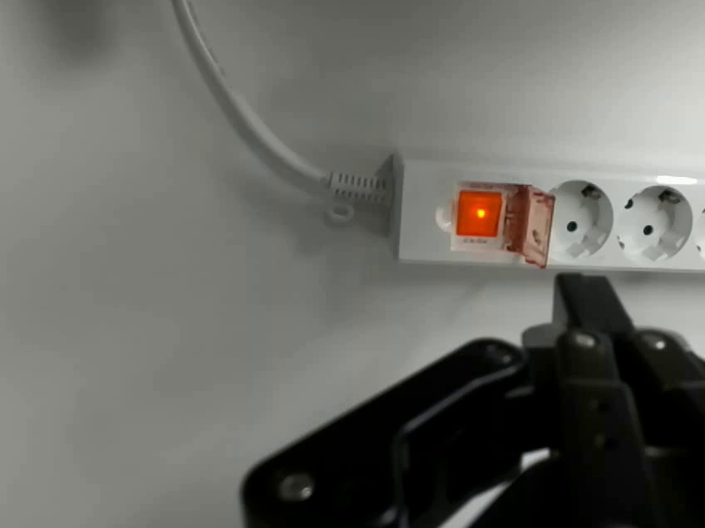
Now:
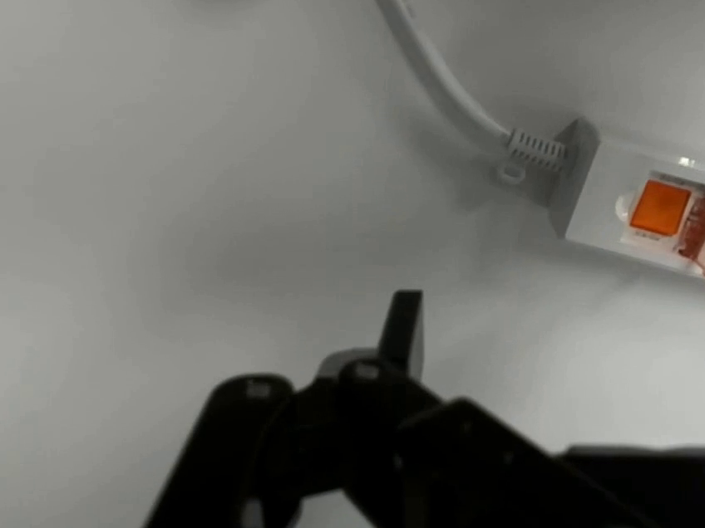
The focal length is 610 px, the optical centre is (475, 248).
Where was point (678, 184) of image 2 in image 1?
[488, 189]
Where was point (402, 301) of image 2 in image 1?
on the gripper
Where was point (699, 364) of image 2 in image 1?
hidden
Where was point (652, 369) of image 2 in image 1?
hidden
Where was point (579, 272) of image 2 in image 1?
[433, 291]
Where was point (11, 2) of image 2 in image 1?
out of view
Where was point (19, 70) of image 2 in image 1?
out of view
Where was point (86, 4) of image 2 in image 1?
out of view
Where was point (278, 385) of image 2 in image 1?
on the gripper
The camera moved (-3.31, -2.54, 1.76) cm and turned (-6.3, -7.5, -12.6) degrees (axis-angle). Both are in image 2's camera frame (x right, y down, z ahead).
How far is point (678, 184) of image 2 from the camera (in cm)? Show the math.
Same point in image 1: (488, 189)
Lens distortion: small
With the camera's turn undone = (488, 189) rotated by (6.3, 7.5, 12.6) degrees = (589, 133)
Parallax in x = 589 - 678 = -89 px
Pixels from centre = 589 - 475 = 114 px
Depth = (focal length * move right - pixels from centre * move ahead) / parallax = (610 * (-3.31) - 114 * 1.76) / (-89) = (-2019.1 - 200.64) / (-89) = -2219.74 / (-89) = 24.9 cm
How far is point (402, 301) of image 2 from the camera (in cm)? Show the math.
Same point in image 1: it moves with the camera, so can't triangulate
Depth by eye ≈ 14.6 cm
